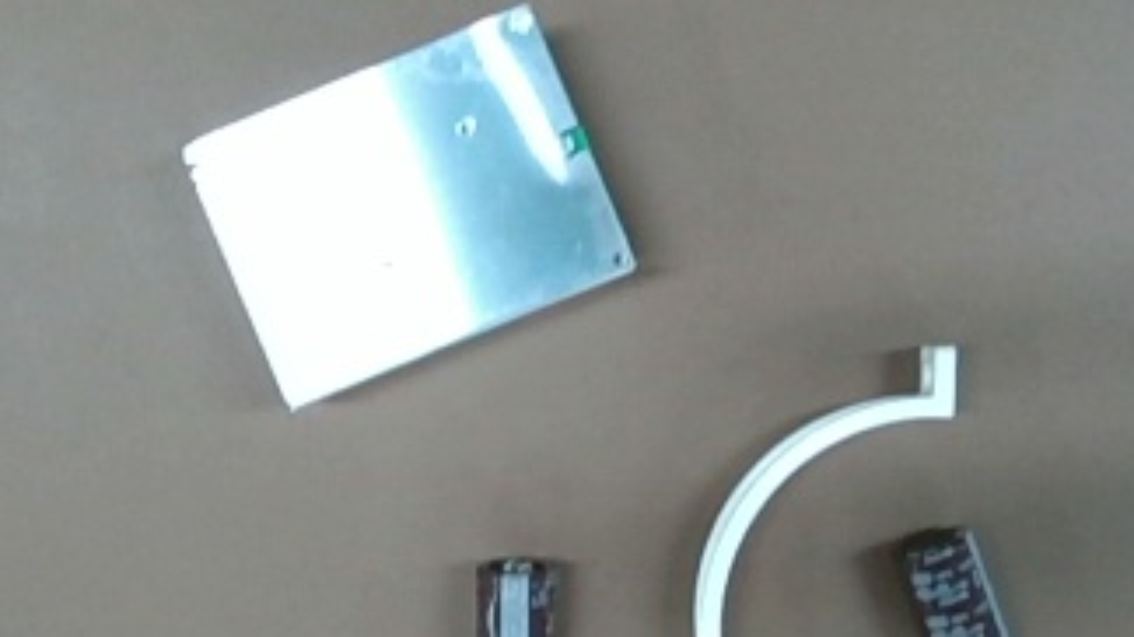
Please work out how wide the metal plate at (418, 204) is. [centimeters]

13.0 cm

